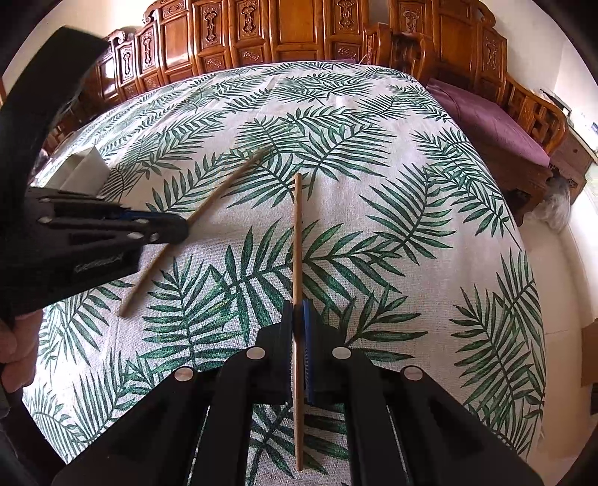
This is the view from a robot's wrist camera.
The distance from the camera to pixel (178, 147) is 0.24 meters.
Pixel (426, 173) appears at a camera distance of 0.19 meters.
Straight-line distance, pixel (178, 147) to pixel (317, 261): 0.23 meters.
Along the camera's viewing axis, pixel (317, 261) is 0.15 meters out.
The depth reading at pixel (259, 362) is 0.08 meters.
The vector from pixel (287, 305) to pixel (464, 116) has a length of 0.77 meters.
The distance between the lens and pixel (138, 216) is 0.12 meters.
